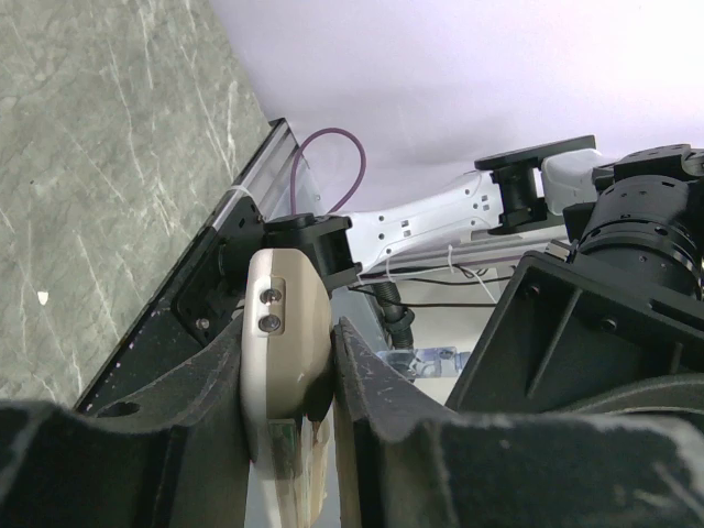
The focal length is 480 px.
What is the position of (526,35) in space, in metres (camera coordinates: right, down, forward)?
(0.213, -0.281, 0.599)

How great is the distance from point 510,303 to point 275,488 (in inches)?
4.83

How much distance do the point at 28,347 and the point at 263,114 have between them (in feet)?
1.499

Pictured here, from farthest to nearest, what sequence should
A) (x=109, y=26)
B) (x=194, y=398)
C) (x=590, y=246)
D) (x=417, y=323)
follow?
(x=417, y=323) > (x=109, y=26) > (x=590, y=246) > (x=194, y=398)

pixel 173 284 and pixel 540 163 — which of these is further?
pixel 540 163

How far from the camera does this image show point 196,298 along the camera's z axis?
468 millimetres

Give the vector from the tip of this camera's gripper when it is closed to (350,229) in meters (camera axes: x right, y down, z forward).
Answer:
(0.014, -0.052, 0.318)

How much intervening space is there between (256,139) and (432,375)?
1.793ft

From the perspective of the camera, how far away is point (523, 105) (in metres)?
0.660

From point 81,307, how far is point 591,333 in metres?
0.346

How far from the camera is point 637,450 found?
34 millimetres

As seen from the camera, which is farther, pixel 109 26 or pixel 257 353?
pixel 109 26

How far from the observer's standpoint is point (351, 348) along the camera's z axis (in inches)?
4.42

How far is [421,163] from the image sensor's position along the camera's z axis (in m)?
0.738

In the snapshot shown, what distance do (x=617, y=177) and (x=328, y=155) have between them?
1.650ft

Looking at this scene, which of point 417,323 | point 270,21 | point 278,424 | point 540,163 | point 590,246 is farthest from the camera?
point 417,323

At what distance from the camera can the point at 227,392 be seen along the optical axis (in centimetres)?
8.8

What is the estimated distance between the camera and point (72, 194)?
0.362 metres

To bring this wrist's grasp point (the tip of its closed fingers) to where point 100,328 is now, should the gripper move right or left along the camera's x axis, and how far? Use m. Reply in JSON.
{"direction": "left", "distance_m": 0.187}

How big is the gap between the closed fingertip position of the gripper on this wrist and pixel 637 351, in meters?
0.131

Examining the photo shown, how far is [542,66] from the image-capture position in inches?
24.54

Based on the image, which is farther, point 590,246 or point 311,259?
point 311,259

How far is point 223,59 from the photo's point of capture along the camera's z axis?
1.955 feet

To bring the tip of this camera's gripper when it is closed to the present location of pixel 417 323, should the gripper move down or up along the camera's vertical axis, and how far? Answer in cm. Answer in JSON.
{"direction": "down", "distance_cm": 10.8}

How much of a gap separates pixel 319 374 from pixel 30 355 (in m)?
0.299

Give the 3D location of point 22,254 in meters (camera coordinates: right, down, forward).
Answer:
(-0.234, -0.007, 0.318)

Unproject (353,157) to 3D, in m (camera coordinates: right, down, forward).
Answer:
(0.001, -0.166, 0.747)
